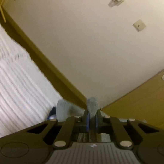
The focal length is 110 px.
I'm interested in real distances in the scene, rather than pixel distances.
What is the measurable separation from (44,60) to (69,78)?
1.208 ft

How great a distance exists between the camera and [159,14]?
707 millimetres

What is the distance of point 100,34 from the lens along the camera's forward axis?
96.2 cm

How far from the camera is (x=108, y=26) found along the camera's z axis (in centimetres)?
91.2

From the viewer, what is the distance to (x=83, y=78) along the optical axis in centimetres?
122.1

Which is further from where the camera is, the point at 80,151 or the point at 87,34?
the point at 87,34

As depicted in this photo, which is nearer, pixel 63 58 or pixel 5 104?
pixel 5 104

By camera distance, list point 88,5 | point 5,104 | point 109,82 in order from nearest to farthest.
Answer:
1. point 5,104
2. point 88,5
3. point 109,82

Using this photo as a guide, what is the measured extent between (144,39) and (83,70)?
70.1 cm

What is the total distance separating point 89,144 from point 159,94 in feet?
3.845

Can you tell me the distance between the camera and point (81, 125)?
0.092 metres

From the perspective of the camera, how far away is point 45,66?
1.240 meters

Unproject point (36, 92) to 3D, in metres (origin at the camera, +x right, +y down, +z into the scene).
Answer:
(-0.133, 0.028, 0.309)

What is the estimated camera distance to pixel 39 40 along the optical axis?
113.2cm

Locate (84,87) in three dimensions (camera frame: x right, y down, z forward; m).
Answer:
(0.026, 0.066, 1.278)

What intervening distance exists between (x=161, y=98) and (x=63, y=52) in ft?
3.749

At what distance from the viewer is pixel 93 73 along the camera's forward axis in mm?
1167

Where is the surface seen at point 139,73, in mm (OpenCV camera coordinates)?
(584, -91, 1033)

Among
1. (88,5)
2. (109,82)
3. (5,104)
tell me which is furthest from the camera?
(109,82)

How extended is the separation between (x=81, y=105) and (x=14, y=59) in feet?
3.568

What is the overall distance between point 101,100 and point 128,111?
344 mm

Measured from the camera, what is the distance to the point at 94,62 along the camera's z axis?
1107 mm

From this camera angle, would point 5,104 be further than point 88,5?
No
